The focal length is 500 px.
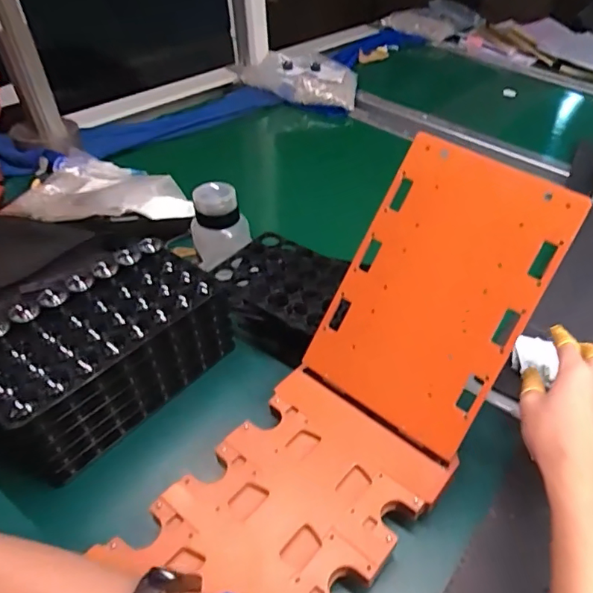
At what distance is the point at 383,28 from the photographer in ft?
4.35

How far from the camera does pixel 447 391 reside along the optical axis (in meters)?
0.39

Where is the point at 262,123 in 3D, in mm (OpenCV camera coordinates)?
(-54, -325, 967)

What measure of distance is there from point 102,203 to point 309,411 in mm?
393

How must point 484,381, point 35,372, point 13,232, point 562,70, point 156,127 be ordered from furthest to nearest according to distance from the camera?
point 562,70 > point 156,127 > point 13,232 > point 35,372 > point 484,381

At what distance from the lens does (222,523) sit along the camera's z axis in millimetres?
376

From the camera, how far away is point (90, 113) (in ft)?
3.08

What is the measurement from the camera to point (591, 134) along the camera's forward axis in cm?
105.9

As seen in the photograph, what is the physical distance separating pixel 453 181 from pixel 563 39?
3.736 feet

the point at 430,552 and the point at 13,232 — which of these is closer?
the point at 430,552

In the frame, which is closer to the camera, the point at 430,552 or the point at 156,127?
the point at 430,552

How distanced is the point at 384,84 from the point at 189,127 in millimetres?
526

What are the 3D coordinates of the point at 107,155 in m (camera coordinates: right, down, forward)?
(-0.275, -0.215, 0.830)

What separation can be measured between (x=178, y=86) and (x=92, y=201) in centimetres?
46.0

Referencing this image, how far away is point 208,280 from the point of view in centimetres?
48.9

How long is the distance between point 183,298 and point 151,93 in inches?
26.24

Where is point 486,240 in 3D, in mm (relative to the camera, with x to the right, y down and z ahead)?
(156, -46, 381)

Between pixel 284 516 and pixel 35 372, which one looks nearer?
pixel 284 516

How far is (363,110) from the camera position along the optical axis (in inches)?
38.36

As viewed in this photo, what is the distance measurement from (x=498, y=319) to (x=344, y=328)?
13.7 centimetres

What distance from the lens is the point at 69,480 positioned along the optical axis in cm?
44.6

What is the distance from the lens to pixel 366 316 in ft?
1.42

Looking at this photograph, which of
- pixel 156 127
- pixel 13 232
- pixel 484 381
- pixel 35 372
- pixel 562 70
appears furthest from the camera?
pixel 562 70
